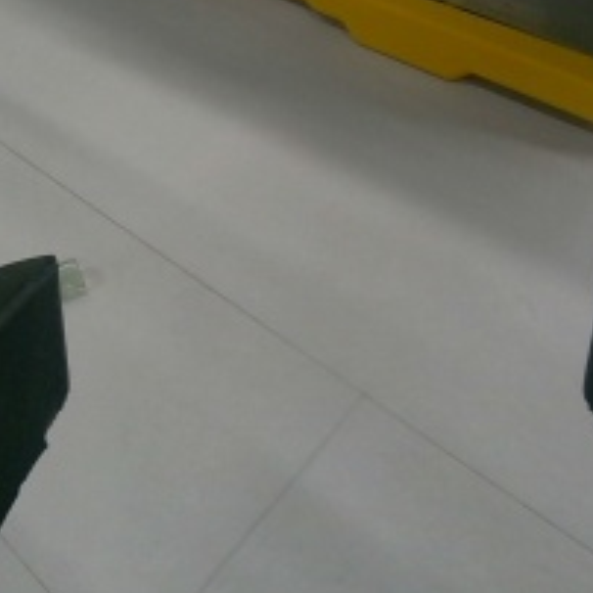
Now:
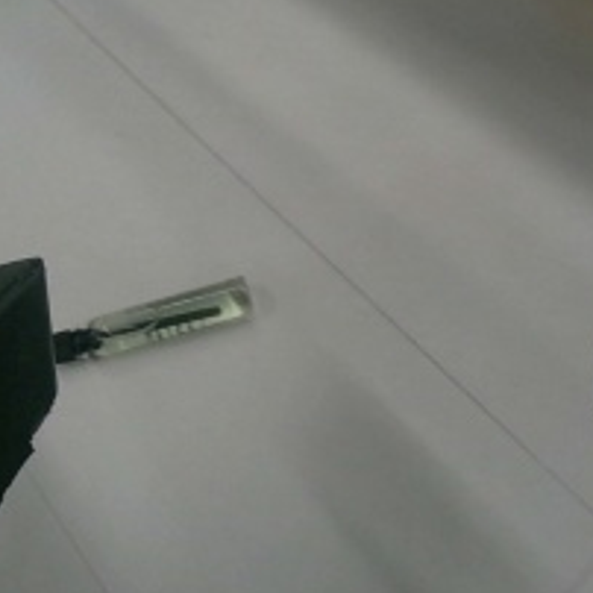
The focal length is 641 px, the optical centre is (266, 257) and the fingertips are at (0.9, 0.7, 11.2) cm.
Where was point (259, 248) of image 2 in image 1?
[92, 242]
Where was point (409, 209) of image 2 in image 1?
[211, 203]
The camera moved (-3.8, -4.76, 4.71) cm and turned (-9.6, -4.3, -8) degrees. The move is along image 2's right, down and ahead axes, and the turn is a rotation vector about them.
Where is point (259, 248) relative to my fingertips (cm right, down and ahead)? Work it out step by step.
Match in image 1: (92, 242)
Lens distortion: small
Corrected for the turn = (92, 242) rotated by (9.6, 4.3, 8) degrees = (151, 114)
Parallax in y = 114 - 248 = -134 px
Pixels from centre = 114 - 257 = -143 px
Depth = (focal length × move down - pixels from centre × move ahead) / parallax = (641 × (-4.76) - (-143) × 4.71) / (-134) = (-3051.16 - (-673.53)) / (-134) = -2377.63 / (-134) = 17.7 cm
Right of the camera = (x - centre x) × depth / focal length = (259 - 266) × 17.7 / 641 = -0.2 cm
Down from the camera = (y - centre y) × depth / focal length = (248 - 257) × 17.7 / 641 = -0.2 cm
From the fingertips = (right, down, depth) - fingertips = (-0.2, -0.2, 17.7) - (0.9, 0.7, 11.2) = (-1.1, -0.9, 6.5) cm
Between the fingers? no
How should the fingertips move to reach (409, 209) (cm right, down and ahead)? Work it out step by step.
Match in image 1: (211, 203)
Lens distortion: small
Corrected for the turn = (211, 203) rotated by (9.6, 4.3, 8) degrees = (274, 89)
Parallax in x = 274 - 409 = -135 px
Pixels from centre = 274 - 266 = 8 px
Depth = (focal length × move right - pixels from centre × move ahead) / parallax = (641 × (-3.8) - 8 × 4.71) / (-135) = (-2435.8 - 37.68) / (-135) = -2473.48 / (-135) = 18.3 cm
Right of the camera = (x - centre x) × depth / focal length = (409 - 266) × 18.3 / 641 = 4.1 cm
Down from the camera = (y - centre y) × depth / focal length = (209 - 257) × 18.3 / 641 = -1.4 cm
From the fingertips = (right, down, depth) - fingertips = (4.1, -1.4, 18.3) - (0.9, 0.7, 11.2) = (3.2, -2.1, 7.1) cm
Between the fingers? no
